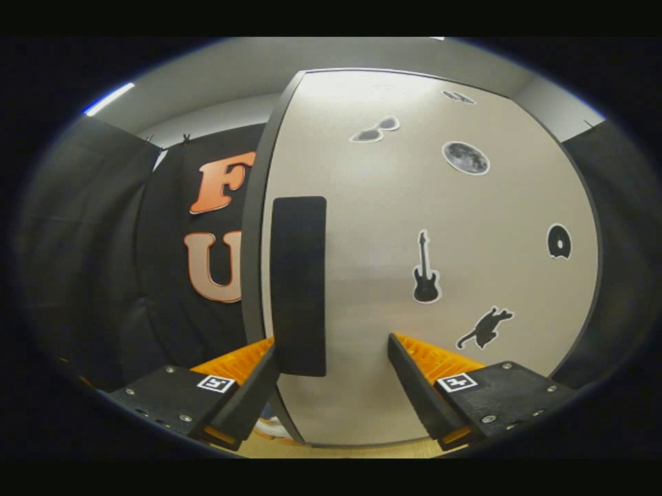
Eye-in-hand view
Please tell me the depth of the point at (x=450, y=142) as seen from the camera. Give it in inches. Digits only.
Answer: 6.5
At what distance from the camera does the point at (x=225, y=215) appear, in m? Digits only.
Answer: 0.715
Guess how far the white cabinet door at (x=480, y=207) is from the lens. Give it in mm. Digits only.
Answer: 156
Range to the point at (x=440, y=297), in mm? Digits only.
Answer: 150
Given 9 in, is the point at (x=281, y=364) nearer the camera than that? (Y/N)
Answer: Y
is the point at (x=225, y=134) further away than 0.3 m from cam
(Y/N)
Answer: Y
